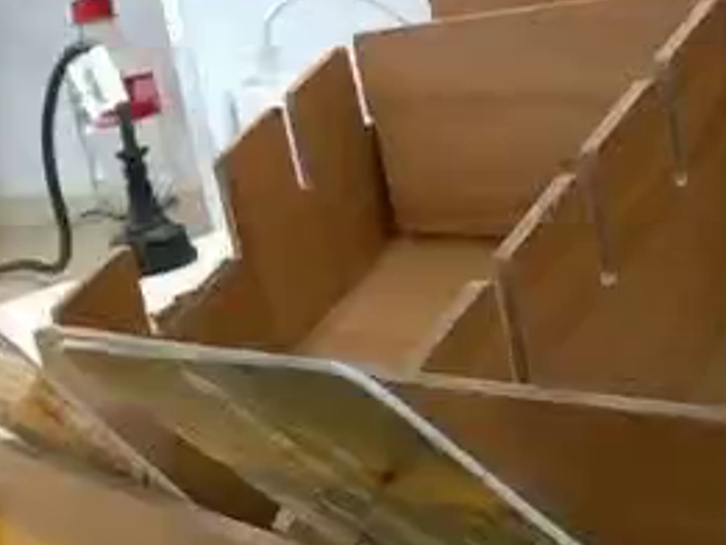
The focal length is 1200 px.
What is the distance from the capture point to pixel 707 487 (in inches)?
5.46

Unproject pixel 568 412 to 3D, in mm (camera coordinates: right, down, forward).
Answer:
(25, 17, 148)

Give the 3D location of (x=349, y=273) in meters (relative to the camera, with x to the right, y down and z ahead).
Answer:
(-0.004, 0.000, 0.284)

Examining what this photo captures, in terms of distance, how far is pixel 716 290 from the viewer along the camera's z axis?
0.217 meters

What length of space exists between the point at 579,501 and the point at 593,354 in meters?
0.048

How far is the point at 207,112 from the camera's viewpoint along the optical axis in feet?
1.770

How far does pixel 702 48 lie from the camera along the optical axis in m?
0.212

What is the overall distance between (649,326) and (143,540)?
9.0 cm

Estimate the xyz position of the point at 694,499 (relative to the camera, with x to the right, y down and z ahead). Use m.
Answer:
(0.037, 0.025, 0.140)

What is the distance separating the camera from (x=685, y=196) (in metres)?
0.210

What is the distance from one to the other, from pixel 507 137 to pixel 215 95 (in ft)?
0.984

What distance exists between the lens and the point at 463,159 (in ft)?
0.892

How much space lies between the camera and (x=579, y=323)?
0.636 ft

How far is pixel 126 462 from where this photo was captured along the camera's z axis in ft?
0.587

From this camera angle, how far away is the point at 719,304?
217 mm
